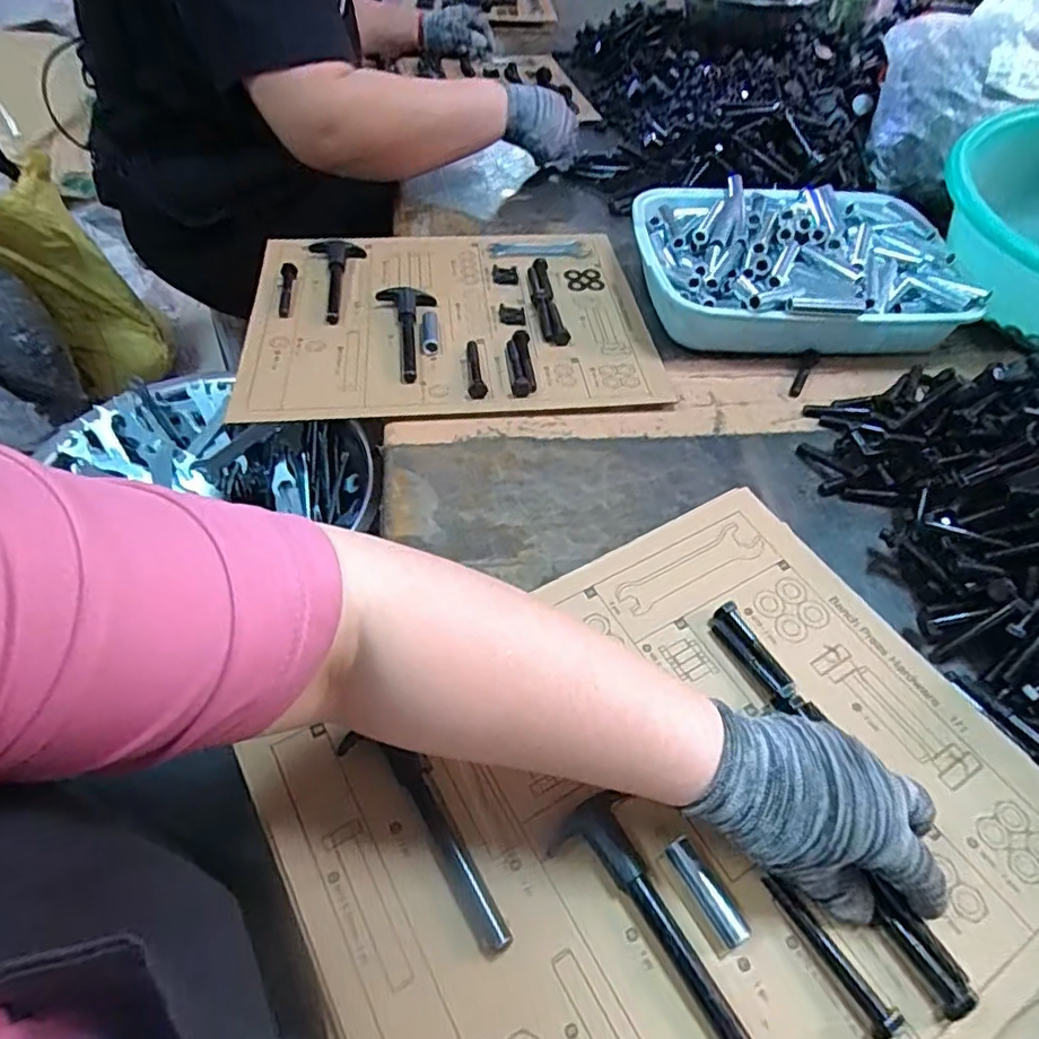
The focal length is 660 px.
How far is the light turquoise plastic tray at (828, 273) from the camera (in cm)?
66.5
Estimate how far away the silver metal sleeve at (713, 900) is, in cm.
32.4
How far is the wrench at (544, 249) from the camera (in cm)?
74.6
